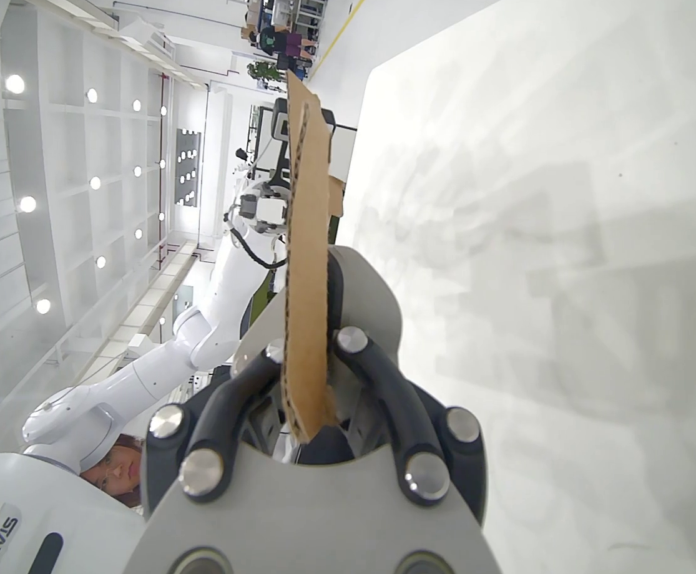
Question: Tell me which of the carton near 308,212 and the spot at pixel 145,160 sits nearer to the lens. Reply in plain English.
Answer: I'd say the carton near 308,212.

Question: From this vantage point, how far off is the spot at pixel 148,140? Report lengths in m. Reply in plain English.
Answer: That's 5.76 meters.

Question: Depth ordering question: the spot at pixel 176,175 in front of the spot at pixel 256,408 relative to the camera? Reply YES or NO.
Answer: NO

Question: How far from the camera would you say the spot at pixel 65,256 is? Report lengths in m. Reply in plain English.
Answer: It's 4.31 meters away.

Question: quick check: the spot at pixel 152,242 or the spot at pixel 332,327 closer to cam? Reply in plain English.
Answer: The spot at pixel 332,327.

